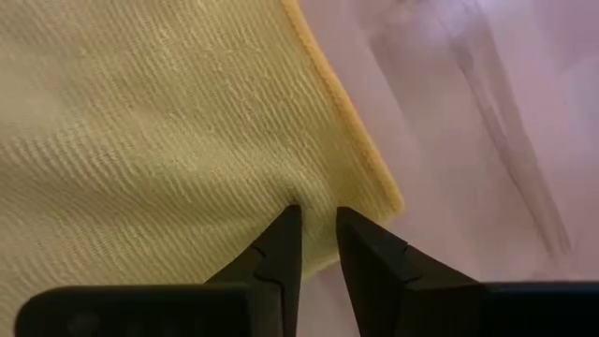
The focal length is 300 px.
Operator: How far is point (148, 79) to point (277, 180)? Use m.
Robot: 0.053 m.
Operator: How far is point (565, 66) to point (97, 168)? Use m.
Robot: 0.205 m.
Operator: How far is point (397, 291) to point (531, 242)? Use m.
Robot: 0.125 m.
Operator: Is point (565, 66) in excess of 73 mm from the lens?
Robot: Yes.
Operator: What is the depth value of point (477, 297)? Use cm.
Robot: 4.0 cm.
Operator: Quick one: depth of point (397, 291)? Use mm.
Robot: 62 mm.
